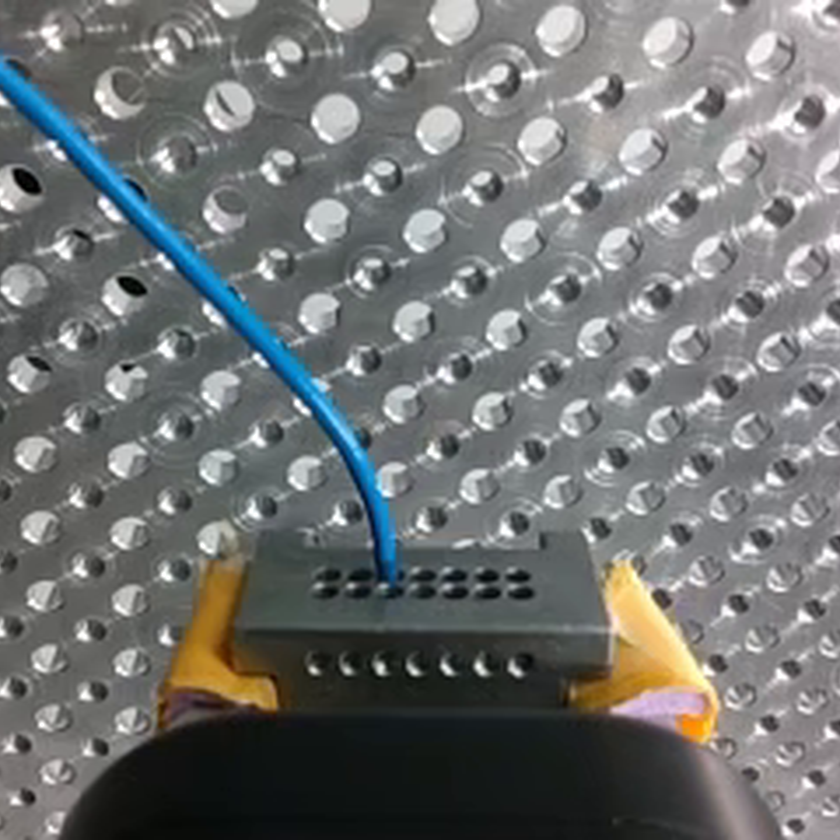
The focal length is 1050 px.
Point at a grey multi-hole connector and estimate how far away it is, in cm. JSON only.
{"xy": [477, 635], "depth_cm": 11.2}
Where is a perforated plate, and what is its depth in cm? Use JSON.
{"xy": [687, 257], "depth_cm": 21.9}
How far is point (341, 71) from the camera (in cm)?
19.7
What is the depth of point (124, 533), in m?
0.25
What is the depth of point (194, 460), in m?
0.24
